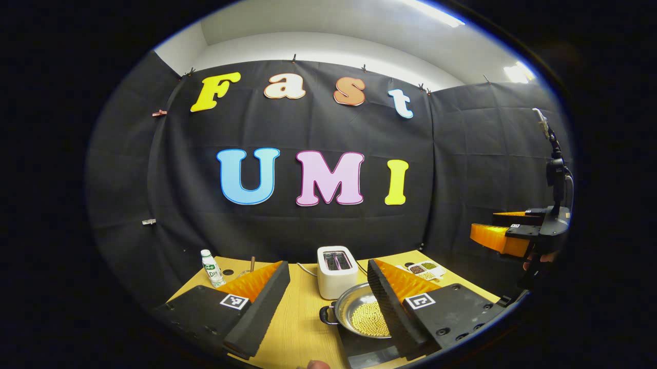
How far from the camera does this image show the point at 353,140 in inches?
34.68

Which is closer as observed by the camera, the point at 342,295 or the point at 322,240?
the point at 342,295

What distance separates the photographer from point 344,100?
0.86 metres

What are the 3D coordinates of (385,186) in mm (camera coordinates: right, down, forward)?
(346, -5, 923)

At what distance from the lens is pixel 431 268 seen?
531 millimetres

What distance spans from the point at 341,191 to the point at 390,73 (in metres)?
1.15

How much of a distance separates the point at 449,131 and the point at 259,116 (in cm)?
121.6

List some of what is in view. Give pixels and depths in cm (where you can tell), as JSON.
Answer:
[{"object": "black induction cooktop", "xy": [367, 349]}, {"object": "white toaster", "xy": [336, 264], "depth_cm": 49.9}, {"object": "wooden table", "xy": [303, 323]}, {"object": "steel pot", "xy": [359, 314]}]

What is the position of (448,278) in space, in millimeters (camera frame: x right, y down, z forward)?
(537, 456, 461)

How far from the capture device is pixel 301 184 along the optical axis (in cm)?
82.5

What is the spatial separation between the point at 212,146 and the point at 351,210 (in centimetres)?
86.2

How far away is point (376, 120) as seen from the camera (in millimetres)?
905

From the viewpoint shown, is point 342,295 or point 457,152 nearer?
point 342,295

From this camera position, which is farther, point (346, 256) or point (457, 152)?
point (457, 152)

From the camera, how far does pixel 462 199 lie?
2.507 feet

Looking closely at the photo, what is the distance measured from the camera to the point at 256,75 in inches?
28.95

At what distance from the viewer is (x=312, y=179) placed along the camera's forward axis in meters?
0.83

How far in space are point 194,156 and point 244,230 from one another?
542 mm
